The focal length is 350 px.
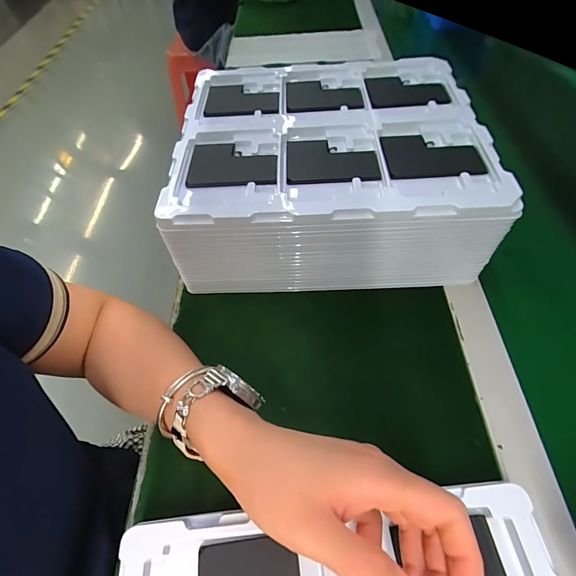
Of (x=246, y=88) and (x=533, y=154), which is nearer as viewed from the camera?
(x=246, y=88)

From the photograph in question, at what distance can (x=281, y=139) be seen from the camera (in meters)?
0.37

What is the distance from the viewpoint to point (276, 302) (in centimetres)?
39.4

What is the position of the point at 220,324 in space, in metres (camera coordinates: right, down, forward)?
(-0.077, 0.042, 0.394)

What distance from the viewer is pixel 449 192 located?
308 mm

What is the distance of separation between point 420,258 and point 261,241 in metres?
0.16

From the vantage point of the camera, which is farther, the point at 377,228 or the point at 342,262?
the point at 342,262

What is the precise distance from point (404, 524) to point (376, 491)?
0.176ft

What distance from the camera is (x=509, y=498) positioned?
23.8cm

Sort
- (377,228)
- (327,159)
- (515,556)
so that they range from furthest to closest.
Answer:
1. (327,159)
2. (377,228)
3. (515,556)

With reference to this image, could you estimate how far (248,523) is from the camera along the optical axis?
240 millimetres

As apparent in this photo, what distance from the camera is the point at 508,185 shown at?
29.7 centimetres

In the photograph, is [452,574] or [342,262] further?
[342,262]

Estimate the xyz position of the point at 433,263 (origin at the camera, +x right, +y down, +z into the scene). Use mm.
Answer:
(147, -24, 351)

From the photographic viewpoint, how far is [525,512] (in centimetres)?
23.4

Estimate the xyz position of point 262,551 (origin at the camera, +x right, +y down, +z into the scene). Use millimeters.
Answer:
(-17, 179, 236)

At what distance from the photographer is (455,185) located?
31.5cm

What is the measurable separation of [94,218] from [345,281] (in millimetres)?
1615

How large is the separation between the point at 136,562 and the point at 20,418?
4.79 inches

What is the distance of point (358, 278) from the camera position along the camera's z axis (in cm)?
37.3

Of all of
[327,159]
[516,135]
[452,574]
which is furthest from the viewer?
[516,135]

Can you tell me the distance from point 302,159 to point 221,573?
0.35 m

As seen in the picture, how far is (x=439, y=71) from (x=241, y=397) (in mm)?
448
